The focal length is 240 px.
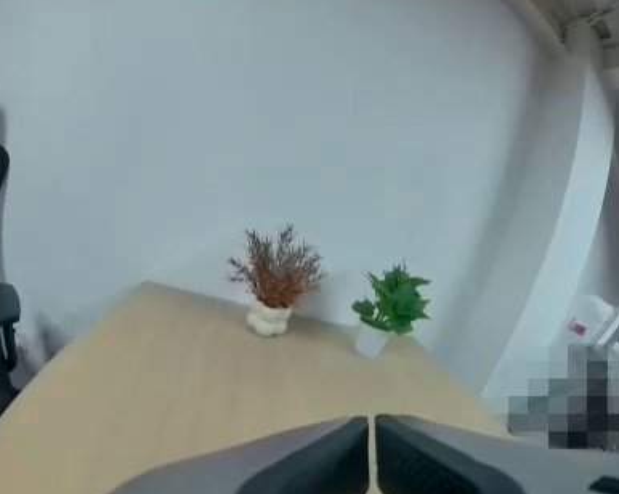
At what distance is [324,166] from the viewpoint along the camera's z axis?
1.363 meters

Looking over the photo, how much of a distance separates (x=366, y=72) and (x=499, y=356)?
220.2 centimetres

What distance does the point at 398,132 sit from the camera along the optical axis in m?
1.395

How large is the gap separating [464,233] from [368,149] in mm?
953

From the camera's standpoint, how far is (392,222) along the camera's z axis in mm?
1474

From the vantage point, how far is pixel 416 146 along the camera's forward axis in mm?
1427

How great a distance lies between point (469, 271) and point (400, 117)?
1.263 m

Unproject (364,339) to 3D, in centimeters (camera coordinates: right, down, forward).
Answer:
(24.3, 42.4, 103.7)

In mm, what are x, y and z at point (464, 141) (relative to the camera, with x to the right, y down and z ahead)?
(1043, -807, 1474)

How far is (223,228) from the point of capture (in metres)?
1.324

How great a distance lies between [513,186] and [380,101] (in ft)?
4.446

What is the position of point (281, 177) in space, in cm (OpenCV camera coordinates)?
(-15.5, -37.1, 133.5)

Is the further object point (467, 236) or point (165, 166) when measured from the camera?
point (467, 236)

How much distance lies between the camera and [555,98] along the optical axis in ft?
4.649

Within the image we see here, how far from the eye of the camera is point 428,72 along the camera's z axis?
1.362 meters

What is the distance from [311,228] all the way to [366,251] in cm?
36.4

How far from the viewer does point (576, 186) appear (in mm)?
1202

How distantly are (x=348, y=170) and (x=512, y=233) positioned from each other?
150.2 centimetres

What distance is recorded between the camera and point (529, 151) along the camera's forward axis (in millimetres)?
1583
